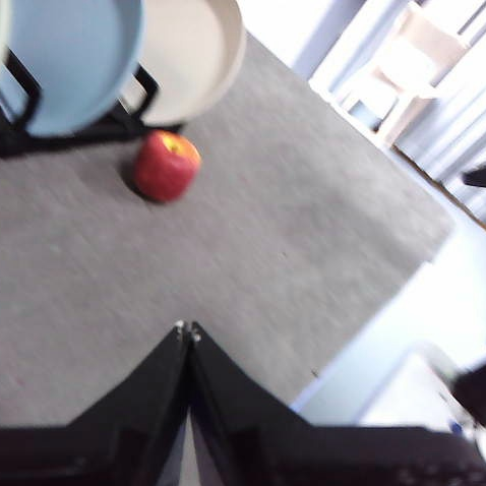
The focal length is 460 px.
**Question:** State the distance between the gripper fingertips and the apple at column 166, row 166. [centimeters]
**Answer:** Approx. 35.7cm.

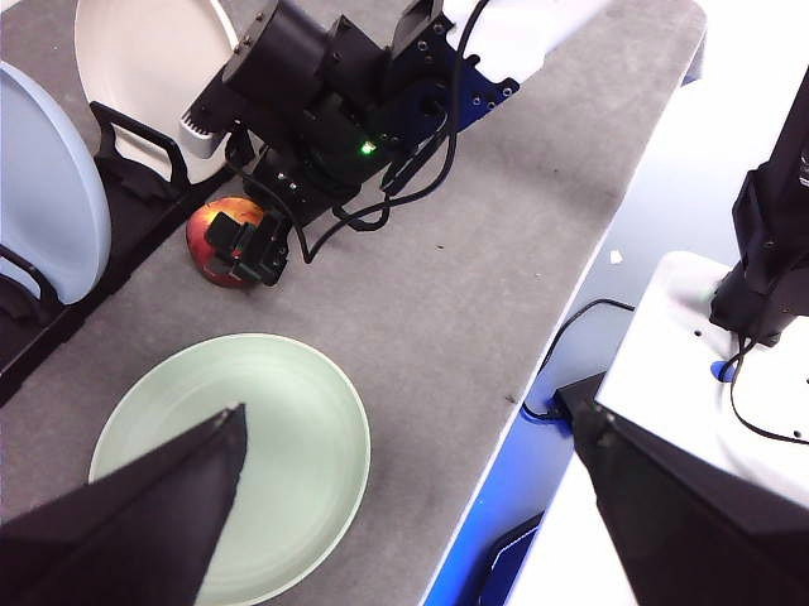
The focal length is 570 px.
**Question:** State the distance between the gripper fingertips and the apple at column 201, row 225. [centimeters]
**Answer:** Approx. 39.3cm.

